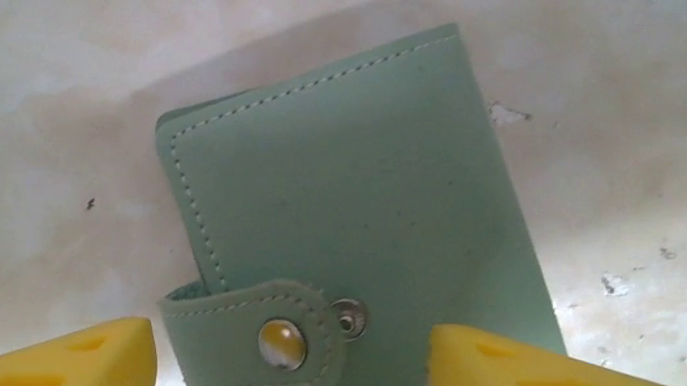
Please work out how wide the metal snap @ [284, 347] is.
The metal snap @ [284, 347] measures 0.4 inches across.
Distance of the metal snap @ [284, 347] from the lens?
As far as I can tell, the metal snap @ [284, 347] is 4.0 inches from the camera.
